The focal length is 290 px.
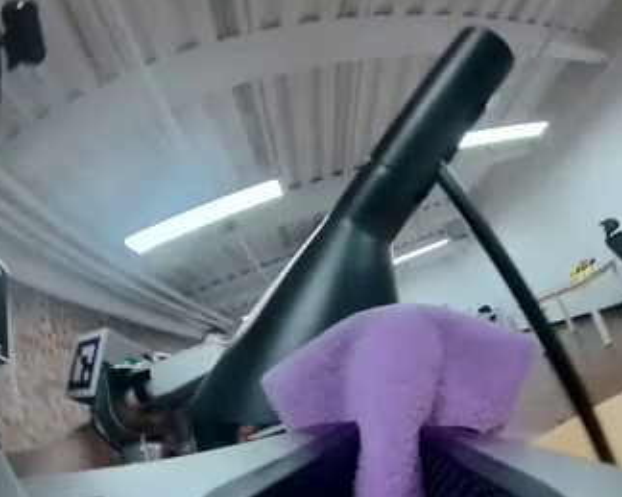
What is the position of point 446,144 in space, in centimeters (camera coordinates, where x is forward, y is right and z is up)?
(15.4, 7.7, 6.4)

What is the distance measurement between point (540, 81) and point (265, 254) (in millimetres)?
4167

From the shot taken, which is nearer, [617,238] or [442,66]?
[442,66]

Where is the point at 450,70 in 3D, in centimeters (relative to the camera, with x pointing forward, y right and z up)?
(14.9, 7.8, 11.3)

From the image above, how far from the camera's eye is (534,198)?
3.342 m

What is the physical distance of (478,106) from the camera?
150 millimetres

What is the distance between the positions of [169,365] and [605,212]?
416.3 cm

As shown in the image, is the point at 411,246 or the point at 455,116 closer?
the point at 455,116

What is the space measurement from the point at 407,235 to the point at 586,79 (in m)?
3.304

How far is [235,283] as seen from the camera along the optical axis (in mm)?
4579

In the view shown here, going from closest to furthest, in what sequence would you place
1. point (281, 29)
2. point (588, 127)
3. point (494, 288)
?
point (281, 29) < point (588, 127) < point (494, 288)

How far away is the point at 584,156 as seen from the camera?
2391 millimetres

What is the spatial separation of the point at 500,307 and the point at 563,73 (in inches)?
157.07

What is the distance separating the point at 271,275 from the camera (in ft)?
15.092

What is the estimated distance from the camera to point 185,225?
6.924ft

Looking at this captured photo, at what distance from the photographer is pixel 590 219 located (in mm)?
2525

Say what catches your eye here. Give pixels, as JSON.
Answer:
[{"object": "cloth", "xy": [386, 459]}]

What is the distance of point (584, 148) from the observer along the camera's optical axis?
2.362 m
